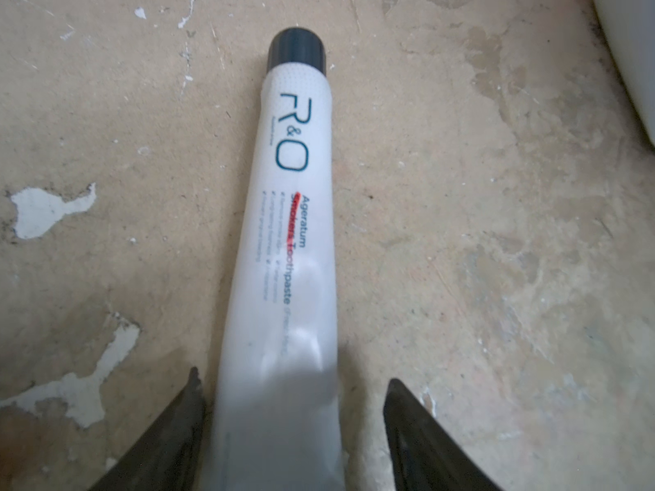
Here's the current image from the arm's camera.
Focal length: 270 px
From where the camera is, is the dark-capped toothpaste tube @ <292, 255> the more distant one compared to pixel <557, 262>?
no
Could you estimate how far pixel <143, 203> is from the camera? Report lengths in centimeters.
10.9 cm from the camera.
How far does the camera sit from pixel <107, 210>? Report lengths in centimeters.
Close to 10.4 cm.
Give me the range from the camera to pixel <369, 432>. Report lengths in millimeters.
Roughly 107 mm.
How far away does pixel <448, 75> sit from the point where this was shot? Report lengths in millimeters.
The camera is 177 mm from pixel <448, 75>.
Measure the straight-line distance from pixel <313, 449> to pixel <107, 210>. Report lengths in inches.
Roughly 4.5 in in a straight line.
